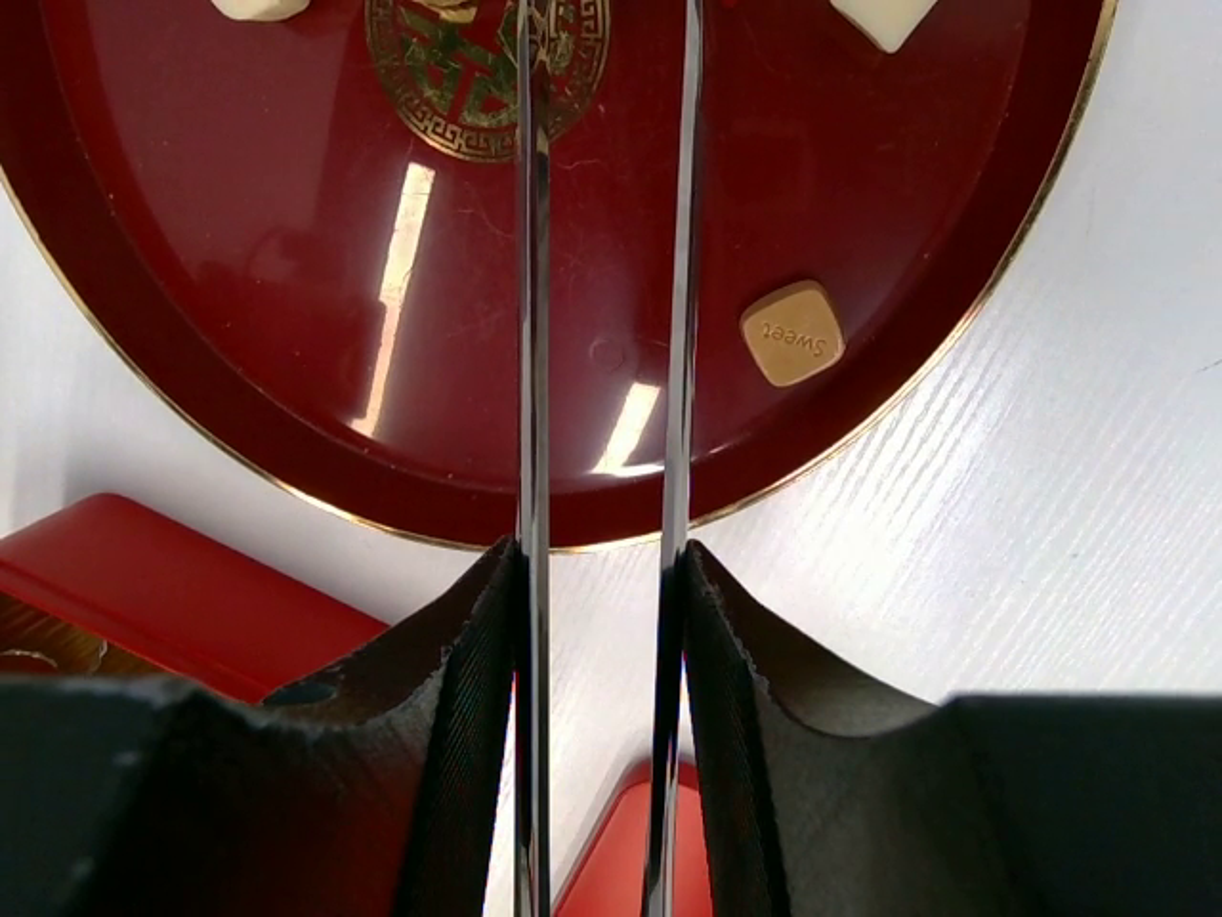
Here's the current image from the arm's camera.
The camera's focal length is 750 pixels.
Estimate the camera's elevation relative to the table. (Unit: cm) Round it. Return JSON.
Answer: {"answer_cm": 23}
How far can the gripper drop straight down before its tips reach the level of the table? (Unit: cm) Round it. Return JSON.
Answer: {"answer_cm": 10}
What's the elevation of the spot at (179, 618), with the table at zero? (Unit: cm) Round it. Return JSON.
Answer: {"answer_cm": 4}
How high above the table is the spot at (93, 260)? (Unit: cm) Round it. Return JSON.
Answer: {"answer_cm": 2}
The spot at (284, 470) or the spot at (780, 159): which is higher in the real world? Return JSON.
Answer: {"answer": "spot at (284, 470)"}
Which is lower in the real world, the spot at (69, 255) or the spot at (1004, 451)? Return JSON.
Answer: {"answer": "spot at (1004, 451)"}
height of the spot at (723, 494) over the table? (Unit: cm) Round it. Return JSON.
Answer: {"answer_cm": 2}
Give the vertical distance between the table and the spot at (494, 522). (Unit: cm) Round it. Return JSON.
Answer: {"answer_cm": 2}
